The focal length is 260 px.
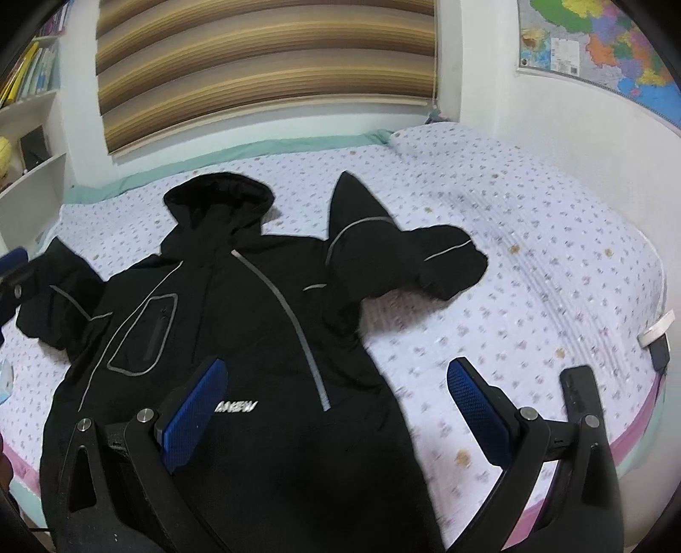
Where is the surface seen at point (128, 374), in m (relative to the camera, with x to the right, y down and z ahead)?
(-0.314, 0.134, 0.287)

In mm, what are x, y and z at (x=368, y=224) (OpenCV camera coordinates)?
(43, -79, 326)

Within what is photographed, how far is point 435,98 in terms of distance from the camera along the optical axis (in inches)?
32.06

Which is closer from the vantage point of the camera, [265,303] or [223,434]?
[223,434]

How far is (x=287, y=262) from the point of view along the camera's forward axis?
457mm

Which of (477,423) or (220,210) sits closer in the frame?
(477,423)

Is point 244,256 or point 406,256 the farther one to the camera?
point 244,256

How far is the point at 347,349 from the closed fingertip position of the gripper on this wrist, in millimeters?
199

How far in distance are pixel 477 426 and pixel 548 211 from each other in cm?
61.7

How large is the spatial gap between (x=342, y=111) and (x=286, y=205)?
1.800 ft

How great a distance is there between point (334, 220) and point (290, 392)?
0.24 meters

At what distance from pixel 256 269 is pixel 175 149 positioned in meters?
0.82

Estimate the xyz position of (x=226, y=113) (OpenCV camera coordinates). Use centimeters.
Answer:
(-40.7, -64.6, 75.7)

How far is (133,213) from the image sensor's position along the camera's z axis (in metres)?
0.67

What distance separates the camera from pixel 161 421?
0.06 metres

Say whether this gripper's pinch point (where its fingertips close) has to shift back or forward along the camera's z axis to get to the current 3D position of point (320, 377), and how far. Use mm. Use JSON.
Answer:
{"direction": "forward", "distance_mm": 169}

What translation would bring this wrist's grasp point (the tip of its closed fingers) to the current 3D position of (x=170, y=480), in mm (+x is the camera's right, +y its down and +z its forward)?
(-40, 10, -90)

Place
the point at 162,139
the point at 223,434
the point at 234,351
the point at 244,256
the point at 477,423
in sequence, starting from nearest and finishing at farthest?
1. the point at 477,423
2. the point at 223,434
3. the point at 234,351
4. the point at 244,256
5. the point at 162,139

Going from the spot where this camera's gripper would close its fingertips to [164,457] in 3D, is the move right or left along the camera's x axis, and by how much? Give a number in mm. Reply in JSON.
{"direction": "left", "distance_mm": 50}

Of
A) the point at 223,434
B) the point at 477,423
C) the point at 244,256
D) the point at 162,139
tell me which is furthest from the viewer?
the point at 162,139

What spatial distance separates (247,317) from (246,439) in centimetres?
18.2

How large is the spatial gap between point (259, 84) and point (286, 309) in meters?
0.85

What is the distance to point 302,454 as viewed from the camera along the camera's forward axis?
22.5 centimetres

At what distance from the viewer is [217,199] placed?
0.58m

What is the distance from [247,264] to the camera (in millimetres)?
459

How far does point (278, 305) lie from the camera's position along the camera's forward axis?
1.264 feet

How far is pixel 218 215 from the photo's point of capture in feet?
1.92
